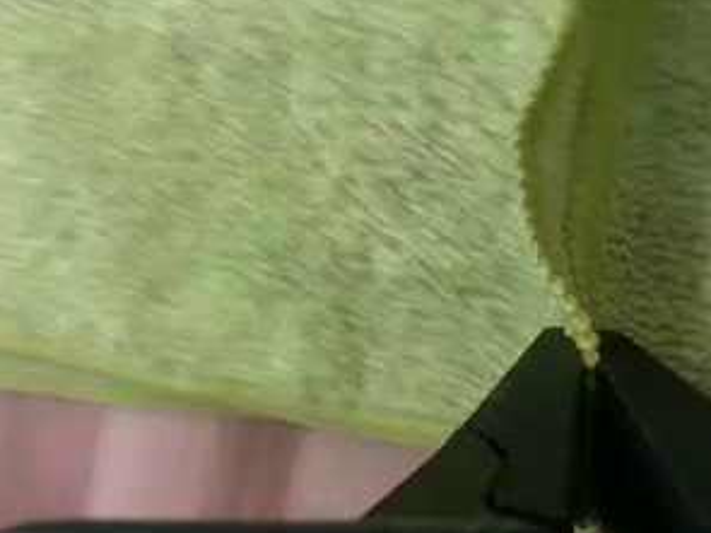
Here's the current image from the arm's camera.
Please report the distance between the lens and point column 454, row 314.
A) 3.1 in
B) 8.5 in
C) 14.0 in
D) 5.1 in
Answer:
D) 5.1 in
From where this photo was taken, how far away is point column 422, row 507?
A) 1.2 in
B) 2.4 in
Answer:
B) 2.4 in
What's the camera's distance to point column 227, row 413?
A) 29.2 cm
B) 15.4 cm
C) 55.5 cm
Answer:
B) 15.4 cm
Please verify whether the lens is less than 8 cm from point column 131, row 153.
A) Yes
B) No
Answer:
B) No
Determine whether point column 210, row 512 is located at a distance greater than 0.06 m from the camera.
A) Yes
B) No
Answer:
A) Yes
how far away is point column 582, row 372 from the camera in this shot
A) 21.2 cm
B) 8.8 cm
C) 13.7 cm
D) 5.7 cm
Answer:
B) 8.8 cm
